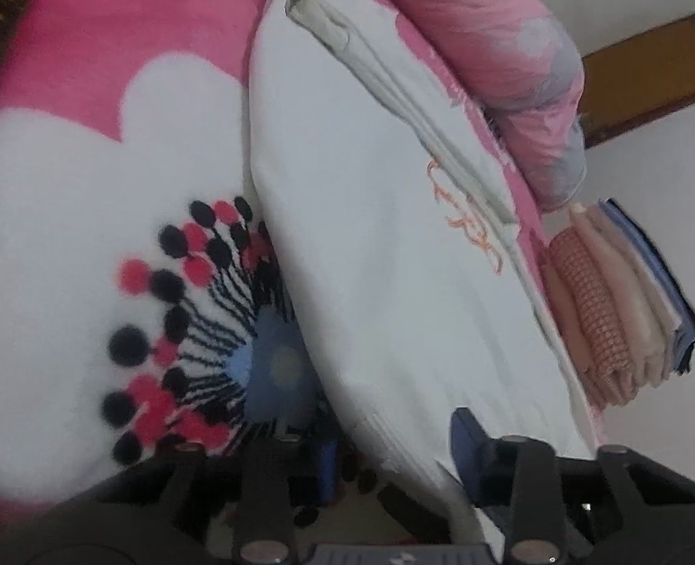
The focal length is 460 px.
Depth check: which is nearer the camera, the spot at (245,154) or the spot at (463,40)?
the spot at (245,154)

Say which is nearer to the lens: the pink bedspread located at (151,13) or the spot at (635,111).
the pink bedspread located at (151,13)

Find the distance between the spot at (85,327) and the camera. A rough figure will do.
102 millimeters

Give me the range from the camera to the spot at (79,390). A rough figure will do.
99 millimeters

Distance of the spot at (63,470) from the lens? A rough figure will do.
94 millimeters

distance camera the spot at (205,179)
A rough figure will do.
152 millimeters

